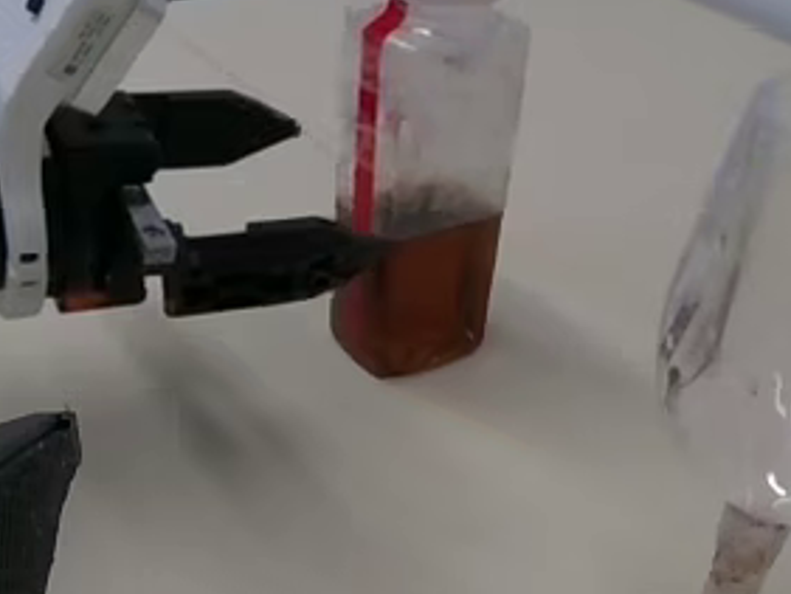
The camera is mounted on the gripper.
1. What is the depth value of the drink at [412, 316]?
approximately 399 mm
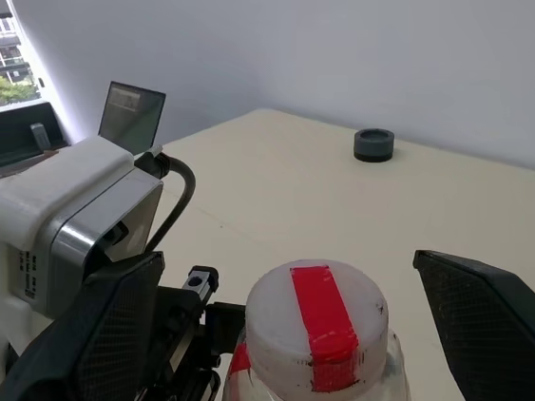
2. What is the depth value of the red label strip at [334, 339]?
approximately 80 mm
